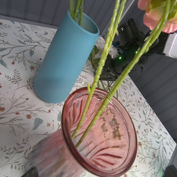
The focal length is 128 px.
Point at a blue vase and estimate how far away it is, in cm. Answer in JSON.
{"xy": [64, 55], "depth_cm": 25.8}
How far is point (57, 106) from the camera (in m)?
0.375
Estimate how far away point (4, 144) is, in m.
0.258
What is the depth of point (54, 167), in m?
0.186
